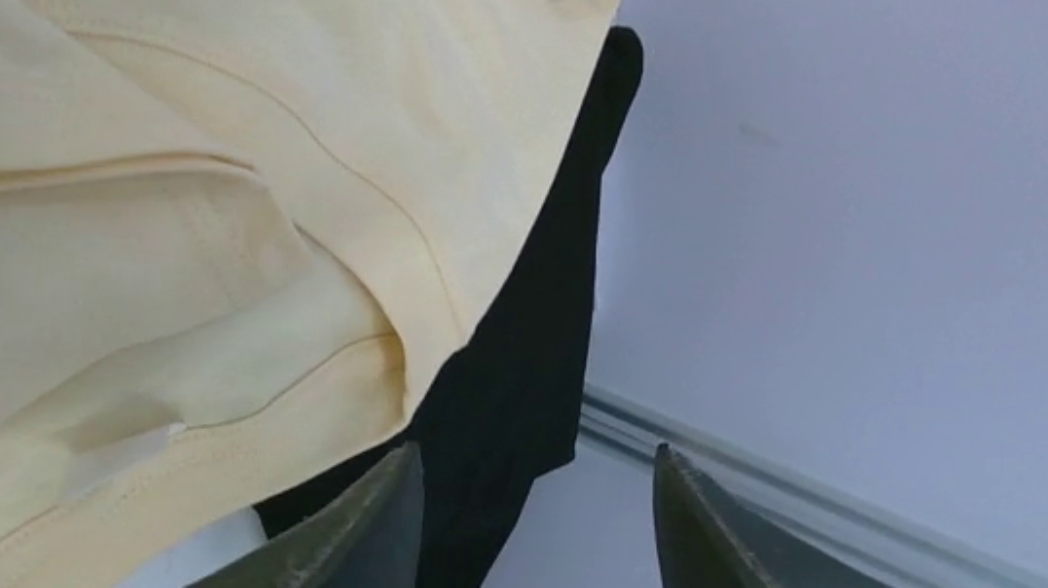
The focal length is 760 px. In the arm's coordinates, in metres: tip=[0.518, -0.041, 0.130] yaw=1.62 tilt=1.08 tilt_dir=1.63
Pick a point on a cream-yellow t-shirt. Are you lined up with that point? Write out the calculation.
Cream-yellow t-shirt: at (248, 133)
Going straight down, the gripper lands at: (165, 297)
Gap right in the image ≈ 0.034 m
Gap up in the image ≈ 0.026 m
Image right, in the arm's axes = (cos(yaw), sin(yaw)) = (cos(1.62), sin(1.62)) = (-0.049, 0.999)
Image up, in the arm's axes = (-sin(yaw), cos(yaw)) = (-0.999, -0.049)
Move = gap right * image right + gap up * image up = 0.034 * (-0.049, 0.999) + 0.026 * (-0.999, -0.049) = (-0.028, 0.033) m
Target = tip + move = (0.518, -0.041) + (-0.028, 0.033) = (0.490, -0.008) m
Distance to move = sqrt((-0.028)^2 + 0.033^2) = 0.043 m
Lined up (within 0.02 m)? 0.043 >= 0.02, so no
